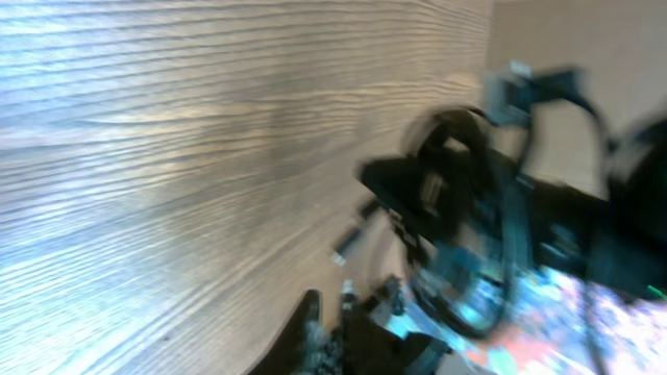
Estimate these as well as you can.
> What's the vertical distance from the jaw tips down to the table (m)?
about 0.218 m
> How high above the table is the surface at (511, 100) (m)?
about 0.218 m
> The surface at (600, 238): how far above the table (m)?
about 0.279 m
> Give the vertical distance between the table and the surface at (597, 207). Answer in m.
about 0.273 m
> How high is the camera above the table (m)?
about 0.267 m
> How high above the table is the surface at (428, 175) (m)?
about 0.175 m
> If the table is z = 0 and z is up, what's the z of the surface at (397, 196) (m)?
about 0.157 m
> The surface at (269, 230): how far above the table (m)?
about 0.000 m
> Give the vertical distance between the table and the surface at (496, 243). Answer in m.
about 0.228 m
